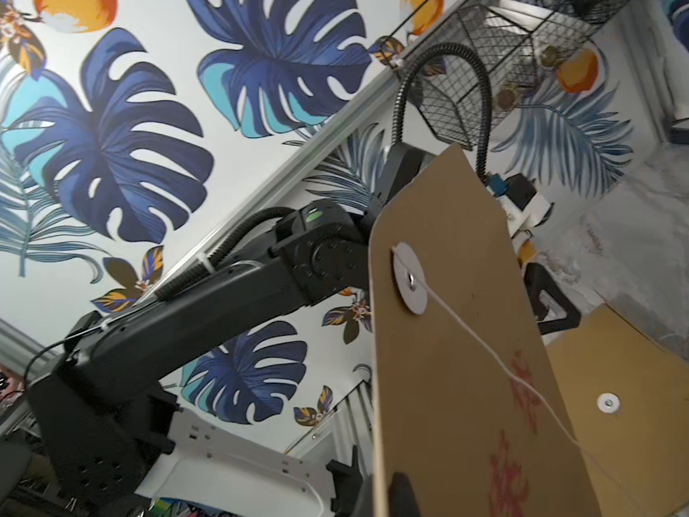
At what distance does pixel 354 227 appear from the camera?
1.088 ft

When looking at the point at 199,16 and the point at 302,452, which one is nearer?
the point at 199,16

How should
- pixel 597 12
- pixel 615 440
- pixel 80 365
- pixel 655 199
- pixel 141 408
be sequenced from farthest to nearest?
1. pixel 655 199
2. pixel 597 12
3. pixel 615 440
4. pixel 141 408
5. pixel 80 365

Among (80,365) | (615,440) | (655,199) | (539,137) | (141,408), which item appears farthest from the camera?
(539,137)

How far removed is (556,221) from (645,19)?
0.337m

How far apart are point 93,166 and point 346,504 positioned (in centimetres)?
52.2

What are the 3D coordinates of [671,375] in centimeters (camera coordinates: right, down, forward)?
(37.9, 12.6, 43.0)

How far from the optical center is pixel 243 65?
0.583 meters

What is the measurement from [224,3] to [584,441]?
678 mm

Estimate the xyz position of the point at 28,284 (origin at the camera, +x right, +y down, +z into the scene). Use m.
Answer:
(-0.440, 0.036, 0.635)

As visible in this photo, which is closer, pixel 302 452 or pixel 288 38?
pixel 288 38

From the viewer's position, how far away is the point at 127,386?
1.149ft

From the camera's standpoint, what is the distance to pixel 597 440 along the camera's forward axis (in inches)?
17.45

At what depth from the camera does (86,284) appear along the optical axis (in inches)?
25.52

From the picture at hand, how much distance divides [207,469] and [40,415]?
0.140 metres

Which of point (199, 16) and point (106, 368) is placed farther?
point (199, 16)

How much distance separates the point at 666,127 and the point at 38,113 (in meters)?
0.983

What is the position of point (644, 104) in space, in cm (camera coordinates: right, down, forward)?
(55.9, -26.6, 70.3)

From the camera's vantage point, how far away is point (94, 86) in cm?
56.5

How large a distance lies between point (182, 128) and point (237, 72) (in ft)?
0.344

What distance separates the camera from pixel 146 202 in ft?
2.042

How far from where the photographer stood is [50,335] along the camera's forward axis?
664 mm

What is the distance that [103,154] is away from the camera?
59.2cm
